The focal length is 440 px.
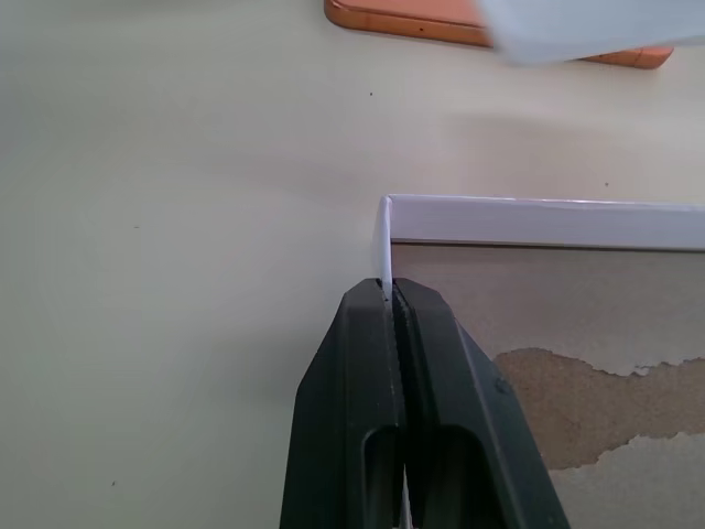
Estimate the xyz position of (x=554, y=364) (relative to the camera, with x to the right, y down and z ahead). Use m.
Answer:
(0.052, 0.025, 0.108)

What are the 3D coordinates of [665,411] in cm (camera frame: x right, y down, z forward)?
(7.9, 3.7, 10.6)

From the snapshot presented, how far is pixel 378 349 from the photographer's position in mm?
67

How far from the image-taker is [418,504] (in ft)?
0.206

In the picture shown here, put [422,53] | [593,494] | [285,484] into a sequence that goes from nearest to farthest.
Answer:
[285,484]
[593,494]
[422,53]

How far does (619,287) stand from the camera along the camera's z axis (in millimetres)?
122

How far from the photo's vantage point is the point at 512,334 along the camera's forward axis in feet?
0.361

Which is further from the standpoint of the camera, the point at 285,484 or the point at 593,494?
the point at 593,494

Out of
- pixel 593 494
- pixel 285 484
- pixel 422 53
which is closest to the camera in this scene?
pixel 285 484

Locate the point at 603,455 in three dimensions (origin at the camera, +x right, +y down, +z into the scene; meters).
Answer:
(0.059, 0.044, 0.098)

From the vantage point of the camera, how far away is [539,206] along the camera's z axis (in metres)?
0.111

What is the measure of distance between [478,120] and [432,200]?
73 millimetres

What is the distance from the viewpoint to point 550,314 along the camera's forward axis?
11.4 cm

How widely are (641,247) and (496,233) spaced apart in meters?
0.048

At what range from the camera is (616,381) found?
0.354 ft

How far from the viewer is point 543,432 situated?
0.099m

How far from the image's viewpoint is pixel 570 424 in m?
0.100

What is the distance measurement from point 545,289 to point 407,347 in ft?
0.220

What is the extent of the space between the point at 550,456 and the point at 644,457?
0.024 metres

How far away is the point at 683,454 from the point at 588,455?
0.025 m

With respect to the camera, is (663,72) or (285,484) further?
(663,72)

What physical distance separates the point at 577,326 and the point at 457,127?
8.4cm

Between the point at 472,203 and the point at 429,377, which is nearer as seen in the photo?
the point at 429,377
